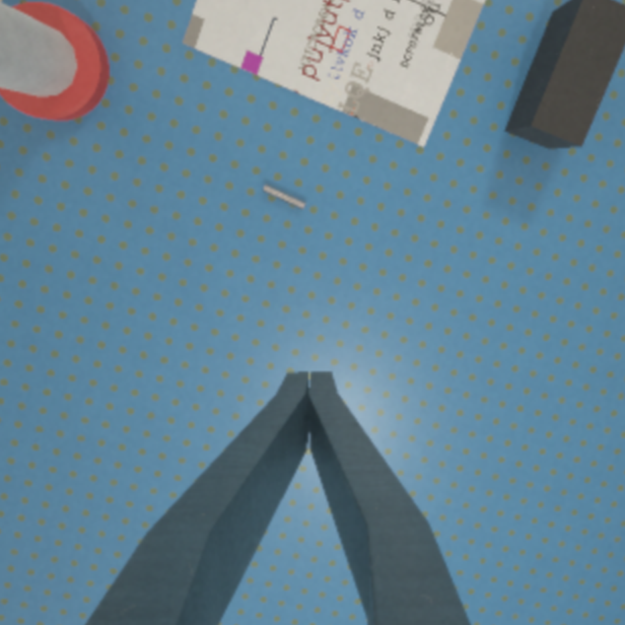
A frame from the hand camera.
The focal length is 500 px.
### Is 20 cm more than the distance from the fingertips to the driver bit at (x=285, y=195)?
no

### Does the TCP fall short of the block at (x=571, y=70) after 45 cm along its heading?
no

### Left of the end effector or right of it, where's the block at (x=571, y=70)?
right

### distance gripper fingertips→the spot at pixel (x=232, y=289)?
32 cm

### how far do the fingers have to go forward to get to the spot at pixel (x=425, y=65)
31 cm

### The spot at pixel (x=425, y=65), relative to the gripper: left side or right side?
right

